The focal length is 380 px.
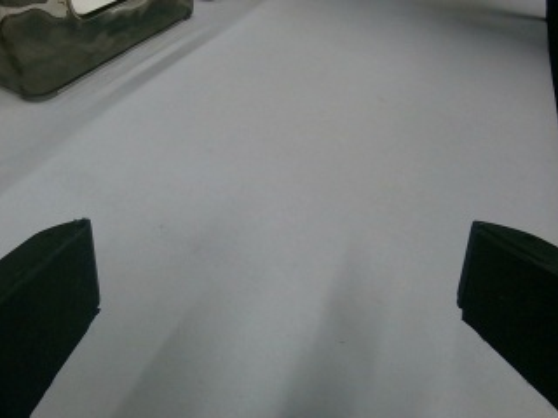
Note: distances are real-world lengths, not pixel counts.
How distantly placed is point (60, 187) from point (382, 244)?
14.0 centimetres

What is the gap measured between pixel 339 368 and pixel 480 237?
0.229 feet

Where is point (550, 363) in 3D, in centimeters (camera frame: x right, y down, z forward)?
(4.8, 2.7, 7.1)

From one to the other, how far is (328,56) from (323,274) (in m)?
0.180

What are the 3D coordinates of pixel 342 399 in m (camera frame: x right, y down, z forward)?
(0.020, 0.061, 0.122)

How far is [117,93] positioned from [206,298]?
5.25 inches

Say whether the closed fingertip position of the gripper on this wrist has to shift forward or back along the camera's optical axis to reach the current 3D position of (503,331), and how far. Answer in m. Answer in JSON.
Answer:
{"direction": "back", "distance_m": 0.034}

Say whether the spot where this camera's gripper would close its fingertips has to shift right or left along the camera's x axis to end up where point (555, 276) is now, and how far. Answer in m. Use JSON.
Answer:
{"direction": "right", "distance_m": 0.048}

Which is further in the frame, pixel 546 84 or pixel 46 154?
pixel 546 84

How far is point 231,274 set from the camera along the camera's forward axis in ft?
0.470

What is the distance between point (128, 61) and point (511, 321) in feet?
0.752

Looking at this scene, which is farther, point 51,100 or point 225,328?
point 51,100

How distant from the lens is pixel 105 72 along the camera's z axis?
8.34 inches

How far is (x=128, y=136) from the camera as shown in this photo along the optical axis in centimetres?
18.1

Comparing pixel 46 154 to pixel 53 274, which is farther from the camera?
pixel 46 154

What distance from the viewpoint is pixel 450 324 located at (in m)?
0.148

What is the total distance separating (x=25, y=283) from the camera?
0.189 feet

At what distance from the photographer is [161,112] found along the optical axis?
7.80 inches

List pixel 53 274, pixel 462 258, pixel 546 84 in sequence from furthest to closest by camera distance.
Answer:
pixel 546 84 → pixel 462 258 → pixel 53 274

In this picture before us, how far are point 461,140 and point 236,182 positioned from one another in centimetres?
14.1

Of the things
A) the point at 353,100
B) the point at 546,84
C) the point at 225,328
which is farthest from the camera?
the point at 546,84

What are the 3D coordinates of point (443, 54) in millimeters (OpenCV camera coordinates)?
(127, -120, 306)

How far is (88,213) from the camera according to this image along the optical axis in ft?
0.484

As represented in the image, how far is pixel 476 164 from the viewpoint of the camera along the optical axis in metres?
0.218

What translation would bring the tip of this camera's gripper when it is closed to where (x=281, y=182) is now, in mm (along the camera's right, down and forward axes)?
(2, -20, 67)

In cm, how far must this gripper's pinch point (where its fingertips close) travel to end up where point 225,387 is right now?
5.1

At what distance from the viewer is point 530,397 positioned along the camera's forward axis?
0.446 feet
